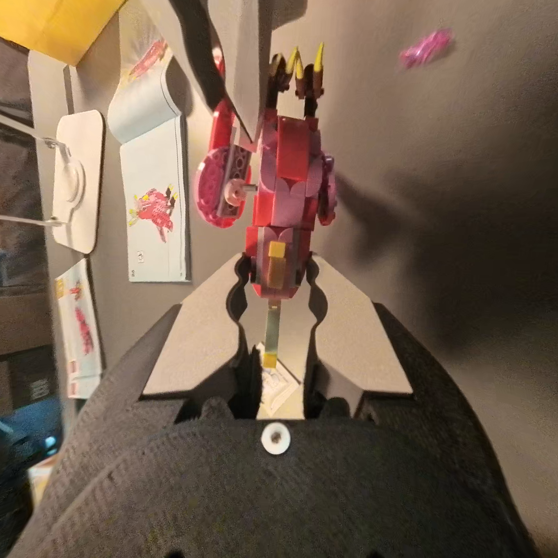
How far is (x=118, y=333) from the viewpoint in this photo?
367 mm

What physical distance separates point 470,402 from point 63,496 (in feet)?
0.685

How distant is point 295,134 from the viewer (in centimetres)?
12.0

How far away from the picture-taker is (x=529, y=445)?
0.145 m

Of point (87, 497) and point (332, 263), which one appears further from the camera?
point (332, 263)

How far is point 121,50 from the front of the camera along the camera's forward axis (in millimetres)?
331

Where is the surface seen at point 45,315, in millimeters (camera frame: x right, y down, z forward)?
(-2143, 334, 2146)

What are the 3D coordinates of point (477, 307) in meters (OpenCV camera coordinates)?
(0.131, 0.019, 0.154)

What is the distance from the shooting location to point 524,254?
0.468ft

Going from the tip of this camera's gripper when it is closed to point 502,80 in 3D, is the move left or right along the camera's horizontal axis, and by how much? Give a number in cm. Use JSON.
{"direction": "right", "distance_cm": 13.7}

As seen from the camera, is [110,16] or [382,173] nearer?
[382,173]

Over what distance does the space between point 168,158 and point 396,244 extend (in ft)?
0.924

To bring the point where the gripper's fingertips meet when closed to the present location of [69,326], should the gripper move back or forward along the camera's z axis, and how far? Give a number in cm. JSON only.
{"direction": "forward", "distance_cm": 28.6}

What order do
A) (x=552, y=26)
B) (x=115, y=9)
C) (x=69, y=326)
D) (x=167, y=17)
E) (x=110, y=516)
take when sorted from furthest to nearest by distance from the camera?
1. (x=69, y=326)
2. (x=115, y=9)
3. (x=552, y=26)
4. (x=167, y=17)
5. (x=110, y=516)

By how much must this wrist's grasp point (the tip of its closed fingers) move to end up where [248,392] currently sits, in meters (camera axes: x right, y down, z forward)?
(-0.030, 0.124, 0.072)

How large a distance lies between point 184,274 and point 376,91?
0.834 ft

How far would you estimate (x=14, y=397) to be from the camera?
6.735 feet

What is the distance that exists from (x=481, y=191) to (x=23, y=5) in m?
0.565

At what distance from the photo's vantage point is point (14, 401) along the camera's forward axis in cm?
205.5

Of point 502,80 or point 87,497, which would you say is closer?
point 87,497

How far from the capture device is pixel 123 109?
30.0 centimetres

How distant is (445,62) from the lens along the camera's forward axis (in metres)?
0.157

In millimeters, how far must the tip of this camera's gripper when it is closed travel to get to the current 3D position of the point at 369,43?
180

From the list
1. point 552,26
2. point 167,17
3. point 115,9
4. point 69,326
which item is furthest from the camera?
point 69,326

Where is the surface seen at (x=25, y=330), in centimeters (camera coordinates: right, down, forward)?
(-219.2, 44.4, 202.6)

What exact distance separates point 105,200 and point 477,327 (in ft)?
1.587

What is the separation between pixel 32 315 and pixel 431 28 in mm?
3018
